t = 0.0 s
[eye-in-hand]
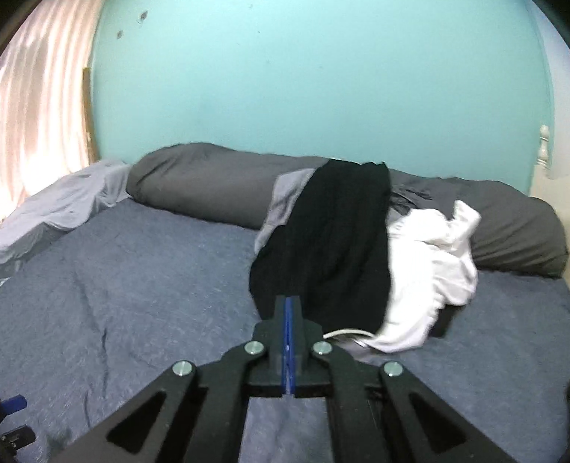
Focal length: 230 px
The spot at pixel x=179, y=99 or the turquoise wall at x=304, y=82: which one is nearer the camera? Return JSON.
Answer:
{"result": "turquoise wall at x=304, y=82"}
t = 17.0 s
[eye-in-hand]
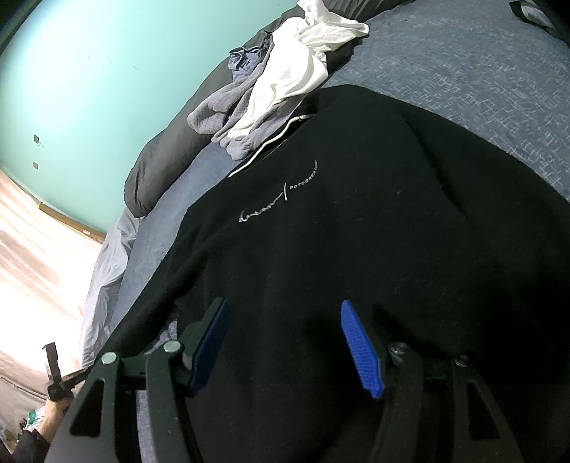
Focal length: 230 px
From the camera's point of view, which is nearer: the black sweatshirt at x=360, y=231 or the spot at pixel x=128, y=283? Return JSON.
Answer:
{"result": "black sweatshirt at x=360, y=231"}
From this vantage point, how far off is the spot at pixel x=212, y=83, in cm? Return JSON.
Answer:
{"result_cm": 71.1}
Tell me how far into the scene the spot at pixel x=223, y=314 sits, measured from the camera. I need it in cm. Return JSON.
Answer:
{"result_cm": 10.6}
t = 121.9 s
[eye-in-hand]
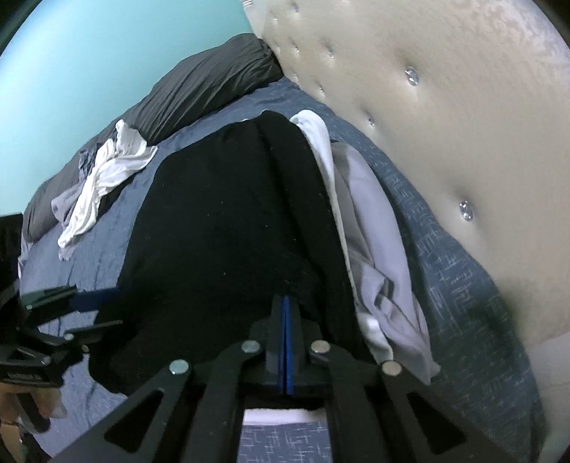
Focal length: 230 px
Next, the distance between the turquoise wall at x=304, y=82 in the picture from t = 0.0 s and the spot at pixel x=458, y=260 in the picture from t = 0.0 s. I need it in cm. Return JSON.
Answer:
{"result_cm": 82.3}
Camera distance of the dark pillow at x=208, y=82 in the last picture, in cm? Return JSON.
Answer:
{"result_cm": 61.7}
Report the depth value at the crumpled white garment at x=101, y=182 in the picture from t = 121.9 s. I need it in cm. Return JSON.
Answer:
{"result_cm": 58.8}
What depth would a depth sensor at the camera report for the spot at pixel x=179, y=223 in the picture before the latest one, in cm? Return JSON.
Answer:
{"result_cm": 54.9}
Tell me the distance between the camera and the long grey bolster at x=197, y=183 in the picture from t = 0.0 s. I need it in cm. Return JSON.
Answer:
{"result_cm": 73.3}
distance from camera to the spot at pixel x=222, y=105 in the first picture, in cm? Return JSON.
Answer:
{"result_cm": 90.4}
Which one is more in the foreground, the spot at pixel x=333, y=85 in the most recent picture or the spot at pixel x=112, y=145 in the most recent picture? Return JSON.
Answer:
{"result": "spot at pixel x=333, y=85 in the most recent picture"}
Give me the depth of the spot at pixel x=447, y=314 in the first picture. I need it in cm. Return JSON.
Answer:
{"result_cm": 37.7}
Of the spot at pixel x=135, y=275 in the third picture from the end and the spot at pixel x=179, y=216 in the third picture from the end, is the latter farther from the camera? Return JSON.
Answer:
{"result": true}
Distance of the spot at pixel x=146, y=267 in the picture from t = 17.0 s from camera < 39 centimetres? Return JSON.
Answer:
{"result": false}
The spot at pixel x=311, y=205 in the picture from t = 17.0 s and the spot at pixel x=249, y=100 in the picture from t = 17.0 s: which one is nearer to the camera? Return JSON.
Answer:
{"result": "spot at pixel x=311, y=205 in the picture from t = 17.0 s"}
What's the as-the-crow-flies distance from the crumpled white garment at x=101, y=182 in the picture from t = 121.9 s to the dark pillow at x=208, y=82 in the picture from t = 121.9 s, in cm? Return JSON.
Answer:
{"result_cm": 50.0}
